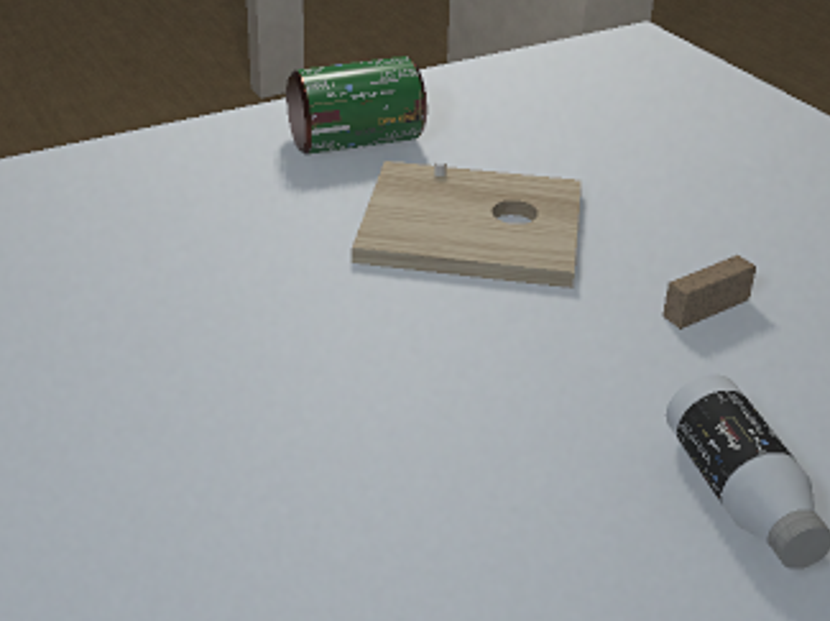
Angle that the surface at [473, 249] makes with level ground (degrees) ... 2 degrees
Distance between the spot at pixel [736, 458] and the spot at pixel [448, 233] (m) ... 0.31 m
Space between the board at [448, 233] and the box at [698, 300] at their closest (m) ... 0.07 m
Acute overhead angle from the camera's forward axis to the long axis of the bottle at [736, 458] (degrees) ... 17 degrees
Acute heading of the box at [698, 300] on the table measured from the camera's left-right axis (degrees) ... 34 degrees
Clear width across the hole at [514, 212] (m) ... 0.04 m
